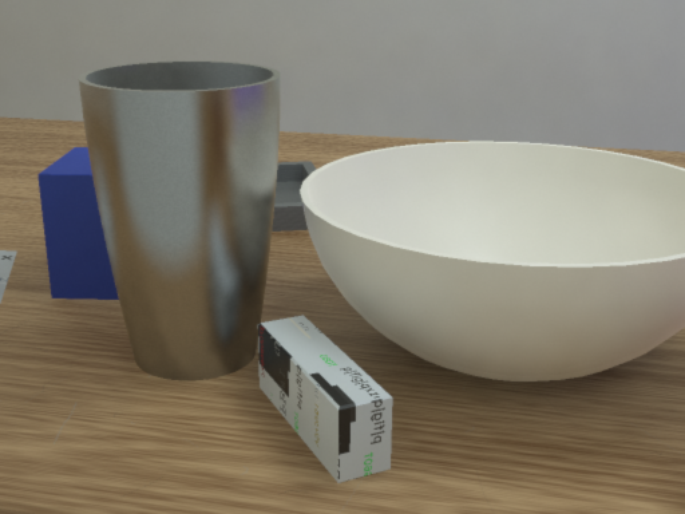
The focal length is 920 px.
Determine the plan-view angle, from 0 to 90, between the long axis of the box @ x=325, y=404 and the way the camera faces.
26 deg
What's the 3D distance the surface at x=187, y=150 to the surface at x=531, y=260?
20 centimetres
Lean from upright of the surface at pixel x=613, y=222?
32 deg
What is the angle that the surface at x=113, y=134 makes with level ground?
87 deg
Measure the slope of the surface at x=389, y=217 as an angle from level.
58 deg
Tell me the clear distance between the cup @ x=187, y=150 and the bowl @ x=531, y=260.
1 centimetre
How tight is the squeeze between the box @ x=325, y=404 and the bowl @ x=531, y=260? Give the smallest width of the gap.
2 centimetres
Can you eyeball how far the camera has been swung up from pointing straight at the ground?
70 deg
